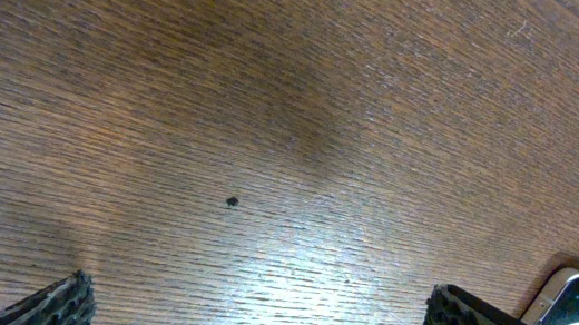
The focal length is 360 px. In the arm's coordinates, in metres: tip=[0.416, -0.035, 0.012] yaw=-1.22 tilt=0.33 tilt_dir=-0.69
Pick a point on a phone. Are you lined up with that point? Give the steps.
Phone: pixel (575, 312)
Where the gripper would land: (245, 258)
Offset right in the picture: about 0.156 m
Offset up in the picture: about -0.050 m
Picture right, in the arm's axes = (cos(yaw), sin(yaw)) = (cos(-1.22), sin(-1.22)) = (0.344, -0.939)
Picture up, in the arm's axes = (-sin(yaw), cos(yaw)) = (0.939, 0.344)
Move = offset right * picture right + offset up * picture up = 0.156 * (0.344, -0.939) + (-0.050) * (0.939, 0.344) = (0.007, -0.164) m
New position = tip + move = (0.416, -0.035) + (0.007, -0.164) = (0.423, -0.199) m
Length of the move = sqrt(0.007^2 + (-0.164)^2) = 0.164 m
Lined up (within 0.02 m)? 0.164 >= 0.02, so no
